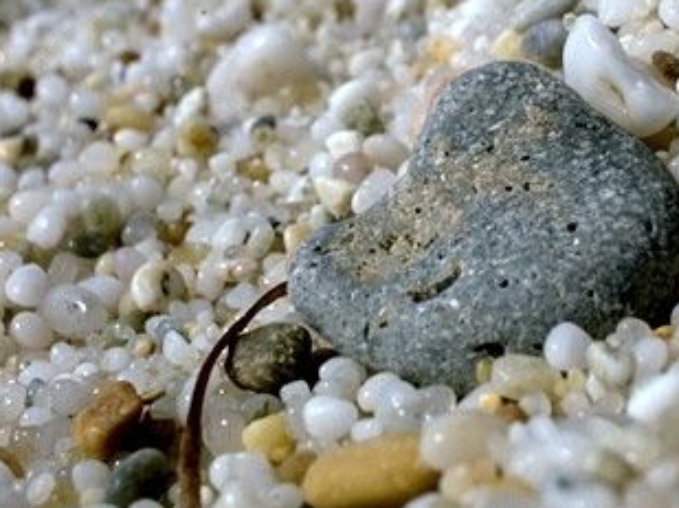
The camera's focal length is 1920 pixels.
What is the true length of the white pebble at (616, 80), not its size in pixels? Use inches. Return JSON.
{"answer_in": 0.7}
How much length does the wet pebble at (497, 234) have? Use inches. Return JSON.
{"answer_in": 1.9}
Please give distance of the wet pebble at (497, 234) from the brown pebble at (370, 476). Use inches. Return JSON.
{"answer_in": 1.4}
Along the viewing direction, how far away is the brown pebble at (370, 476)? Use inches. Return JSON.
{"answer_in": 8.2}
